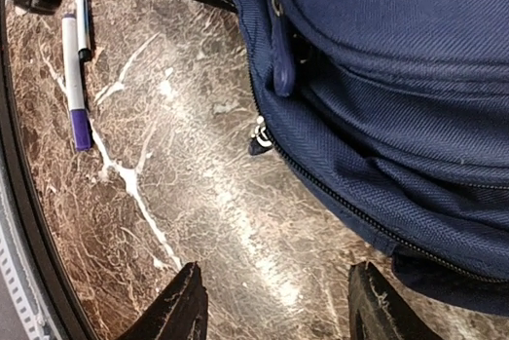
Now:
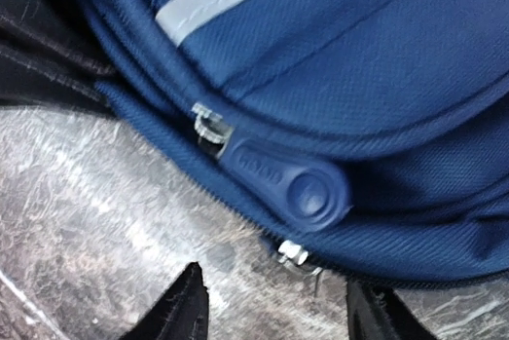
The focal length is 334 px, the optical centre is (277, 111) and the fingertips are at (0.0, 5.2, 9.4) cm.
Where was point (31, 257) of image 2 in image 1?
[196, 201]
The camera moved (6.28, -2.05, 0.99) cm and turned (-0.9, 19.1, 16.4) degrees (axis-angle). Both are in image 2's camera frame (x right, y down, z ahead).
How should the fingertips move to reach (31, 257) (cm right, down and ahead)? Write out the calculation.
Match in image 1: (196, 201)
Lens distortion: too large to triangulate
Depth by eye: about 15.3 cm
Right of the camera: about -15.1 cm
Down from the camera: about 9.0 cm
From the fingertips = (right, down, depth) - fingertips = (-15.1, 9.0, 15.3) - (0.0, 5.2, 9.4) = (-15.1, 3.8, 5.9) cm
Between the fingers? no
